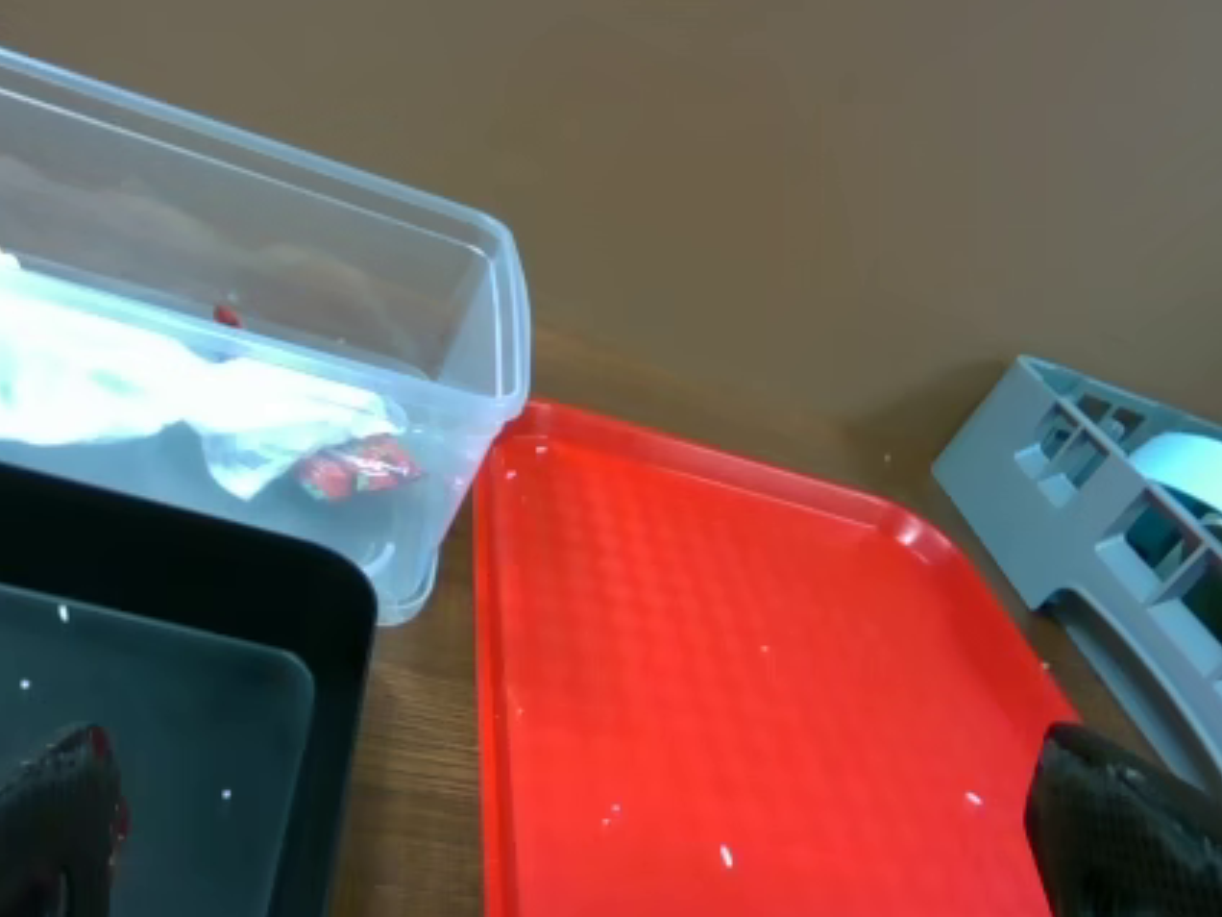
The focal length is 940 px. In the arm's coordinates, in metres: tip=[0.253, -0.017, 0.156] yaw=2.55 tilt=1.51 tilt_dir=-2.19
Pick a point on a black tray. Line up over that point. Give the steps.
Black tray: at (27, 540)
Where the gripper would land: below the picture
Error right in the picture ≈ -0.125 m
Error up in the picture ≈ 0.170 m
Picture right, in the arm's axes = (cos(yaw), sin(yaw)) = (cos(2.55), sin(2.55)) = (-0.830, 0.558)
Picture up, in the arm's axes = (-sin(yaw), cos(yaw)) = (-0.558, -0.830)
Move = error right × picture right + error up × picture up = -0.125 × (-0.830, 0.558) + 0.170 × (-0.558, -0.830) = (0.009, -0.211) m
Target = tip + move = (0.253, -0.017) + (0.009, -0.211) = (0.262, -0.228) m
Distance to move = √(0.009² + (-0.211)²) = 0.211 m
Lined up before the move (within 0.02 m)? 0.211 ≥ 0.02, so no
